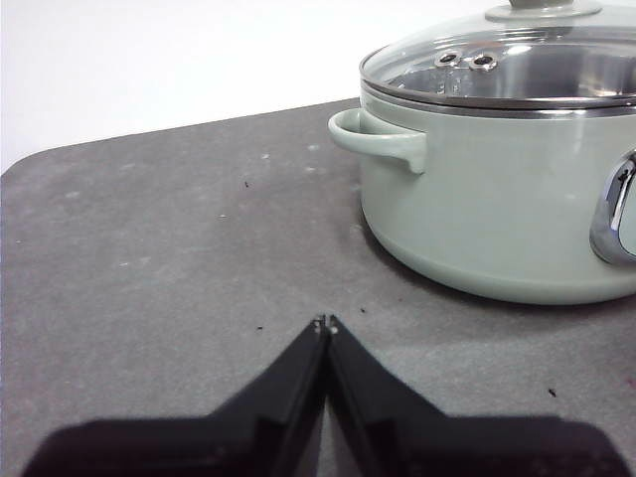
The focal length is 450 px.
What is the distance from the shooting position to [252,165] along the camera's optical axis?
0.57 meters

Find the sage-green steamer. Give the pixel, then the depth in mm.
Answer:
(497,209), 250 mm

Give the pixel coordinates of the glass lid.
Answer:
(517,60)

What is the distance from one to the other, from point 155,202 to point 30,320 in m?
0.19

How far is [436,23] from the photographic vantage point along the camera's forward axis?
764mm

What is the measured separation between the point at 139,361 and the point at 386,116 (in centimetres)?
22.5

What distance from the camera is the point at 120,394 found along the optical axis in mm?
277

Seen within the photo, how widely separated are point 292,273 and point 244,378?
0.342 ft

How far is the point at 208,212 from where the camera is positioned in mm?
471

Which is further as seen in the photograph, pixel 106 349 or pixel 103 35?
pixel 103 35

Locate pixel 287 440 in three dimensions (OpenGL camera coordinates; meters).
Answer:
(-0.006, -0.033, -0.075)

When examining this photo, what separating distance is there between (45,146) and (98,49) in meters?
0.18

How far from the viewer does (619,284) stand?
0.26 metres

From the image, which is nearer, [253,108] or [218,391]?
[218,391]

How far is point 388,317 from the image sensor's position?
12.04 inches

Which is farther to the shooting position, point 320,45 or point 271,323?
point 320,45

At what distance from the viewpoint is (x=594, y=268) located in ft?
0.83

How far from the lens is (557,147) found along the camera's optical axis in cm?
22.3

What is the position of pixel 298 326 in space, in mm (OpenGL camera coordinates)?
(-18, -60, -310)
